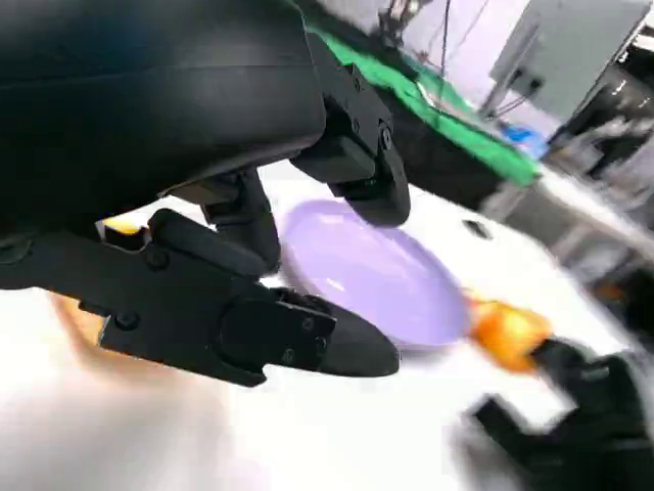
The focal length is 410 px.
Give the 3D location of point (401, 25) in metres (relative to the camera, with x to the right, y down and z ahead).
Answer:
(0.224, -0.726, 1.302)

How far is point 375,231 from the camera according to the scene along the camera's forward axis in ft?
1.516

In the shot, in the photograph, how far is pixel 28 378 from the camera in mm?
182

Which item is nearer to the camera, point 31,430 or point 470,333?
point 31,430

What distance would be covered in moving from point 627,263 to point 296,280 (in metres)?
3.051

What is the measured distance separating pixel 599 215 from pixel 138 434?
1.479 meters

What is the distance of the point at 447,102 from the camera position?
111.3 cm

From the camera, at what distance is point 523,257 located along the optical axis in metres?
0.723

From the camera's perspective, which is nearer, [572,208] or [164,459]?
[164,459]

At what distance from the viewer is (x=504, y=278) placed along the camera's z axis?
58.8cm

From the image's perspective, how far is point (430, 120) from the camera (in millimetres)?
950

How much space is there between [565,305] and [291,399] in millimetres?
541

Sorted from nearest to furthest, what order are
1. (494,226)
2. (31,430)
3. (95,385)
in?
(31,430), (95,385), (494,226)

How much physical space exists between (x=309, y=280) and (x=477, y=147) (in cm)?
82.6

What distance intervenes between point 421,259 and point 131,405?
330 mm

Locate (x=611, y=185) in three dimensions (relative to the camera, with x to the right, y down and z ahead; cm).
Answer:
(250.3, -55.2, 357.0)

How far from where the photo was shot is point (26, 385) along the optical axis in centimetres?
18.0

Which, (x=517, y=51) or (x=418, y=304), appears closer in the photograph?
(x=418, y=304)

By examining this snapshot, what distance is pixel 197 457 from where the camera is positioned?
0.621 feet

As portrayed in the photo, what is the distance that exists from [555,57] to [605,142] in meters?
1.983

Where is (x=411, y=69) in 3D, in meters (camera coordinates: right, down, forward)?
(0.258, -0.582, 1.308)

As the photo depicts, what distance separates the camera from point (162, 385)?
0.689 feet

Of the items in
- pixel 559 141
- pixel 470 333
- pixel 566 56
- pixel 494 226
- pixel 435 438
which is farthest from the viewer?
pixel 559 141
